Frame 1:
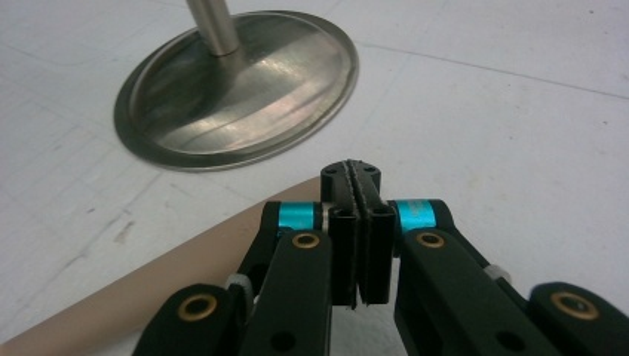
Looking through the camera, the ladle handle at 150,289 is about 9.5 cm away.
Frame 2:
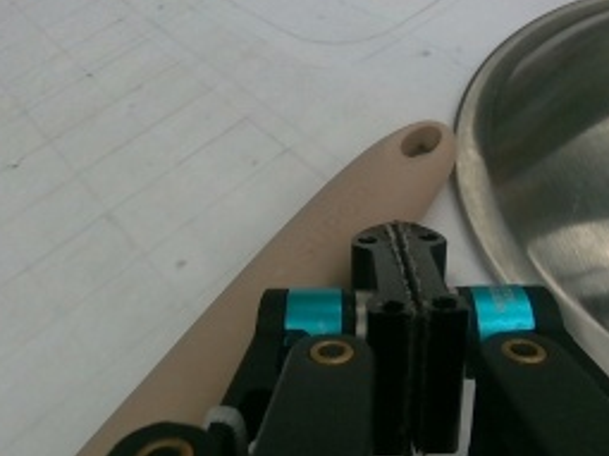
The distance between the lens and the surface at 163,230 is 13.8 cm.
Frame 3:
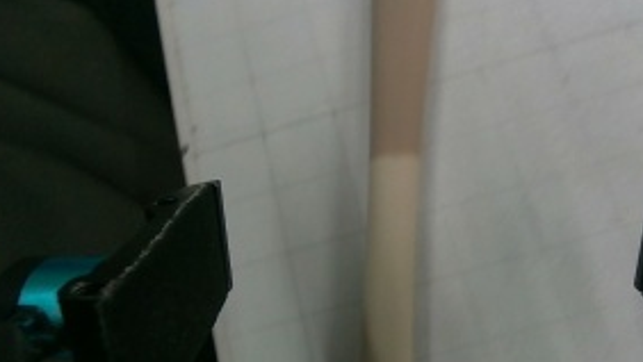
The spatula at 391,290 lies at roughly 13.6 cm from the camera.
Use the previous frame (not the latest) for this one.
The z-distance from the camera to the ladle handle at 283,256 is 10.0 cm.
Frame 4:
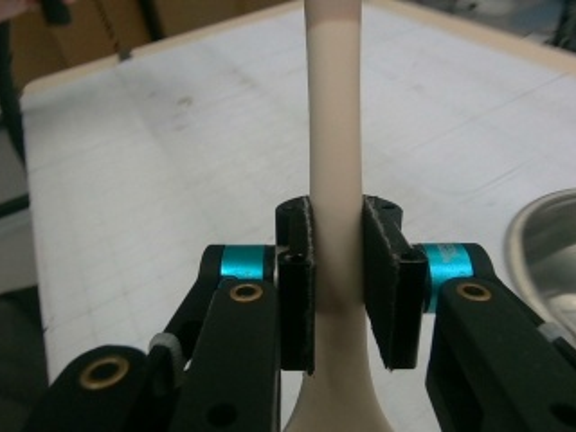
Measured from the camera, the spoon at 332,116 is 8.2 cm away.
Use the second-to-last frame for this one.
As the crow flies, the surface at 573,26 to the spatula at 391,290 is 9.9 cm.
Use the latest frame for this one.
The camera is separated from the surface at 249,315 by 6.0 cm.
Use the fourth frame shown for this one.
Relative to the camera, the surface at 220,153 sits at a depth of 35.9 cm.
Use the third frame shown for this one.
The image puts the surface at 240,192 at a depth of 15.9 cm.
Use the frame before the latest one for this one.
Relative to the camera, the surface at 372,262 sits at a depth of 14.0 cm.
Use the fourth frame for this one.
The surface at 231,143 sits 37.0 cm from the camera.
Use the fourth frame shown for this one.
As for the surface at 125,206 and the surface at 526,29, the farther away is the surface at 526,29.
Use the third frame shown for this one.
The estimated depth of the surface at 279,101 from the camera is 16.3 cm.
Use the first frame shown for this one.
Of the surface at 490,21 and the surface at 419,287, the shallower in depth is the surface at 419,287.
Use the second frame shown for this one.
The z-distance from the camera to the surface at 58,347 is 12.3 cm.
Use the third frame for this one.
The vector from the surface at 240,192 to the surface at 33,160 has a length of 9.2 cm.
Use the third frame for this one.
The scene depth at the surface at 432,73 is 15.3 cm.
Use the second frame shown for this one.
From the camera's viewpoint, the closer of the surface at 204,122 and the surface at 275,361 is the surface at 275,361.
